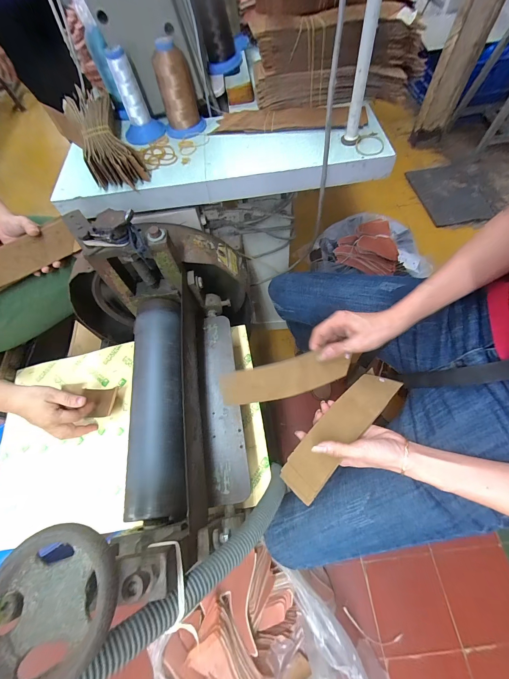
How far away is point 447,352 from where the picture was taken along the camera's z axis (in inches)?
16.34

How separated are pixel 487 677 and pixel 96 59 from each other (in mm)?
1547

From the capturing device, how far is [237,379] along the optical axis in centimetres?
37.9

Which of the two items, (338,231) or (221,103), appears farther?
(338,231)

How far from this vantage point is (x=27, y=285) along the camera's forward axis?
0.539 metres

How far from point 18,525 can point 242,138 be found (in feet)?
2.535

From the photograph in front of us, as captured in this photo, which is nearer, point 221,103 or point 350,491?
point 350,491

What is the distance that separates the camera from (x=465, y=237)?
4.200 ft

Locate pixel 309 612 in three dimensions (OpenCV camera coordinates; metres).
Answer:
(0.124, 0.614, 0.625)

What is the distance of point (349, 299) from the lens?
534mm

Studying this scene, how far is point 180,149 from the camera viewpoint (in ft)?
1.493

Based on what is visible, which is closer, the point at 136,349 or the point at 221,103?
the point at 136,349

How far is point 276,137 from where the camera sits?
467mm

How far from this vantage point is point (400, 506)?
1.223 ft

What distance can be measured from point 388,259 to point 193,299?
671 millimetres

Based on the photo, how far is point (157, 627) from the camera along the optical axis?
0.212 meters

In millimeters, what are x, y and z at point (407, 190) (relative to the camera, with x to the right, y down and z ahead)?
(794, -770, 1439)

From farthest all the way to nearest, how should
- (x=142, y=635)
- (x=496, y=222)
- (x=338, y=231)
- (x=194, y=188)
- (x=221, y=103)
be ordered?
(x=338, y=231) → (x=221, y=103) → (x=194, y=188) → (x=496, y=222) → (x=142, y=635)

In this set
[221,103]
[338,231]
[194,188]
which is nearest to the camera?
[194,188]

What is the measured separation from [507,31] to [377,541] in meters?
2.074

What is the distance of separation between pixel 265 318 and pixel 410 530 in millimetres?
744

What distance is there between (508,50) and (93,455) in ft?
7.376

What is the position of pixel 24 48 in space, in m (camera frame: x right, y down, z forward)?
(-0.621, -0.785, 0.748)
